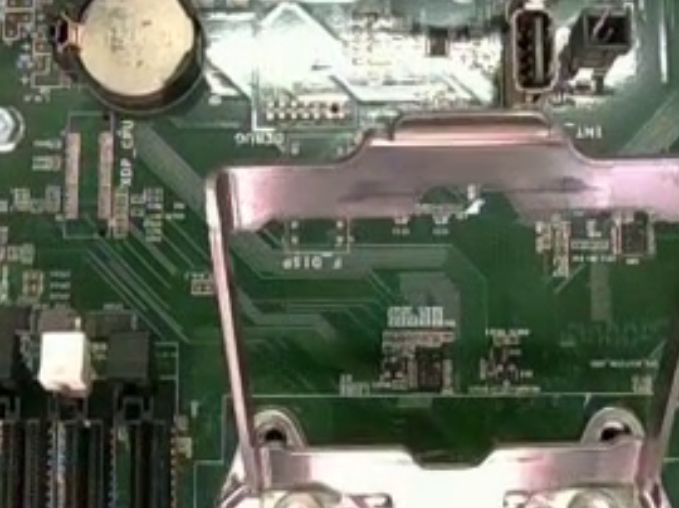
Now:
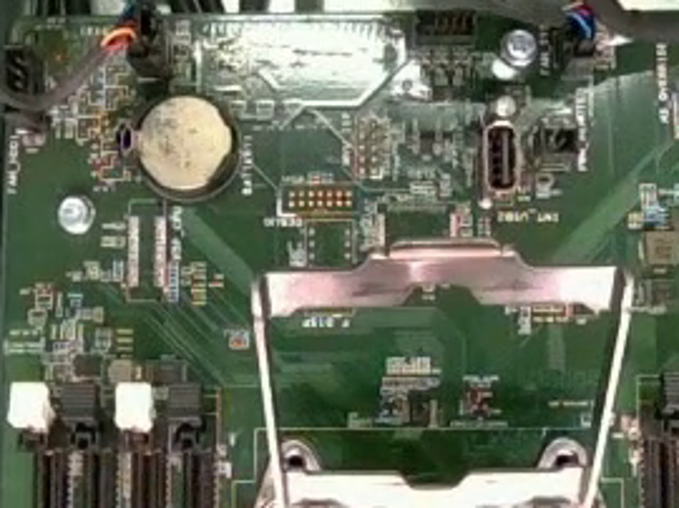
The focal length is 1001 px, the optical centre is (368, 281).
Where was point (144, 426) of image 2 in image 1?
[77, 387]
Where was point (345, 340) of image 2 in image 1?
[336, 285]
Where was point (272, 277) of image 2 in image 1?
[235, 174]
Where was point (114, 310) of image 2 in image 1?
[47, 248]
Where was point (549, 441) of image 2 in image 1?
[594, 410]
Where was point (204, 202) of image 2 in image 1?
[162, 114]
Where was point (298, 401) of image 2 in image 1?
[276, 360]
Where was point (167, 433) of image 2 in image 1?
[111, 401]
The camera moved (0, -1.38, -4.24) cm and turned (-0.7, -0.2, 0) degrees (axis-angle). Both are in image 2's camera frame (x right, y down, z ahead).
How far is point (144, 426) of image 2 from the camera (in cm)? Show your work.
Same point in image 1: (77, 387)
Lens distortion: small
Without the rotation = (77, 387) rotated by (0.7, 0.2, 0) degrees = (81, 375)
Disparity in x = 81 - 144 = -63 px
Pixels from centre = 81 - 368 = -287 px
Depth = (focal length * move right - pixels from centre * move ahead) / disparity = (1001 * 0 - (-287) * (-4.24)) / (-63) = (0 - 1216.88) / (-63) = -1216.88 / (-63) = 19.3 cm
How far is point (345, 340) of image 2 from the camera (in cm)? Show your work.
Same point in image 1: (336, 285)
Lens distortion: small
Without the rotation = (336, 285) rotated by (0.7, 0.2, 0) degrees = (339, 273)
Disparity in y = 273 - 340 = -67 px
Pixels from centre = 273 - 281 = -8 px
Depth = (focal length * move down - pixels from centre * move ahead) / disparity = (1001 * (-1.38) - (-8) * (-4.24)) / (-67) = (-1381.38 - 33.92) / (-67) = -1415.3 / (-67) = 21.1 cm
